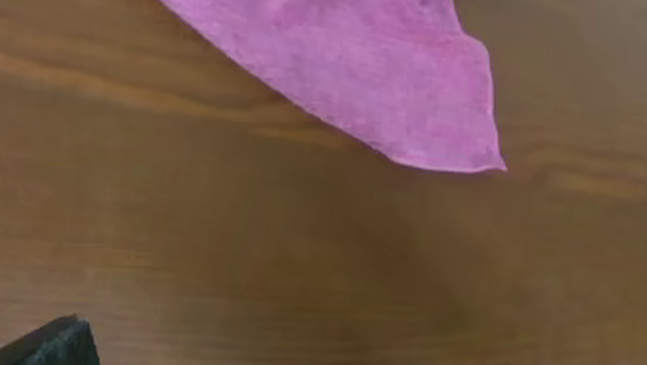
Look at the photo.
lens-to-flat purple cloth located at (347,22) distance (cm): 47.6
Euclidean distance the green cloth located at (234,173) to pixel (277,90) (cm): Not in view.
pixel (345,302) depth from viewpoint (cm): 37.0
